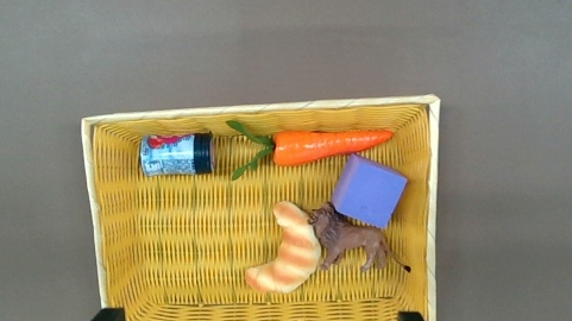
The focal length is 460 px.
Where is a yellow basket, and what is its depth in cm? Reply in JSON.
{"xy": [178, 238], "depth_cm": 57.9}
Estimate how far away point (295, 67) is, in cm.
55.2
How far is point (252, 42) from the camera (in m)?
0.55
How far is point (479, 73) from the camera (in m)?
0.55
